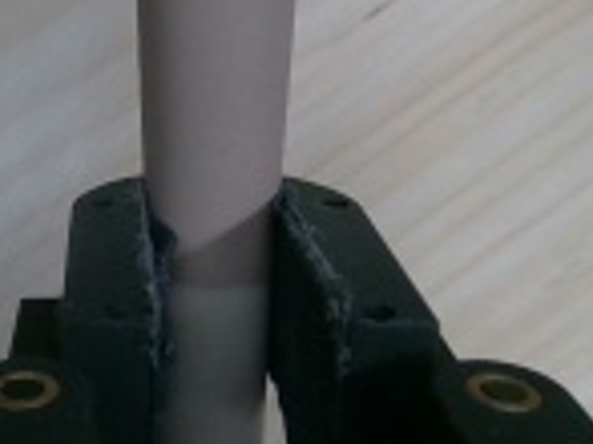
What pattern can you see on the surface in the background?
It has a streaky, wood-grain pattern running diagonally.
Is the spot at (215, 18) set back farther from the camera than pixel (18, 58)?
no
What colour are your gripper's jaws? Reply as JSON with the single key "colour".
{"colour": "black"}
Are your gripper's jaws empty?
No, something is between them.
So how far away from us is pixel (248, 268) in this picture?
9.7cm
